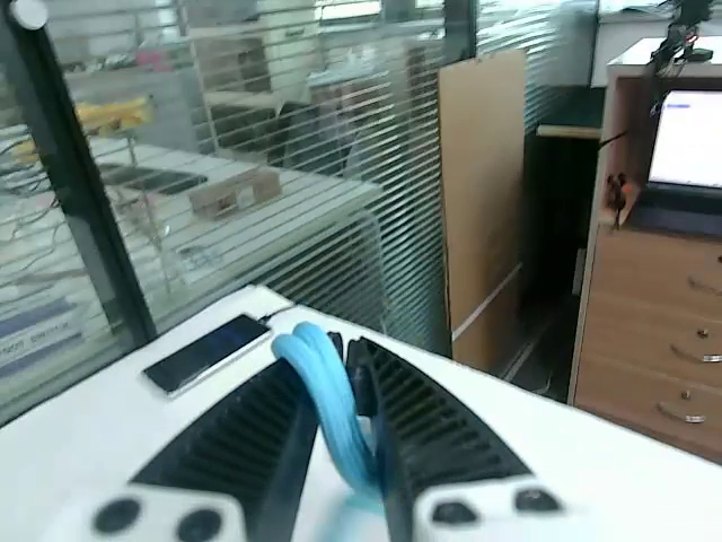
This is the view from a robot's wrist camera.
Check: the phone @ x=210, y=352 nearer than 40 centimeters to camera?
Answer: No
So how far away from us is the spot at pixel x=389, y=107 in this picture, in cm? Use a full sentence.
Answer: The camera's distance to the spot at pixel x=389, y=107 comes out to 101.4 centimeters.
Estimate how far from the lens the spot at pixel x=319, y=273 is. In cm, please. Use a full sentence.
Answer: The spot at pixel x=319, y=273 sits 97.4 centimeters from the camera.
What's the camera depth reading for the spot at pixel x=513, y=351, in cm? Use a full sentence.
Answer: The distance from the camera to the spot at pixel x=513, y=351 is 167.0 centimeters.
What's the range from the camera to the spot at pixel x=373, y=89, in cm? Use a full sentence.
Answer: The camera is separated from the spot at pixel x=373, y=89 by 97.4 centimeters.
